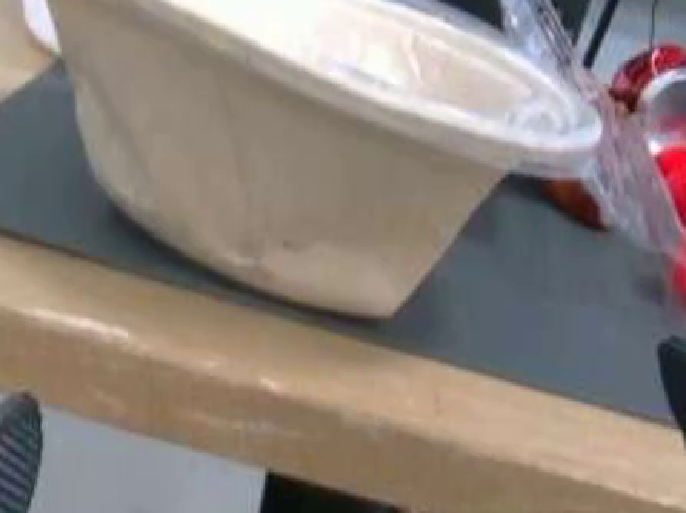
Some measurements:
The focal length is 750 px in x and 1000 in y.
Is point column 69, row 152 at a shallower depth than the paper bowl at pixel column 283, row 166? No
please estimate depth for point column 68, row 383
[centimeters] About 19.5 cm
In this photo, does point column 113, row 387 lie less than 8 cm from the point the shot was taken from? No
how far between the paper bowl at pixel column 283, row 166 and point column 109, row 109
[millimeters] About 58 mm
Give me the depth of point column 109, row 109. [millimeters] About 217 mm
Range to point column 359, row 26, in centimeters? About 29.5 cm
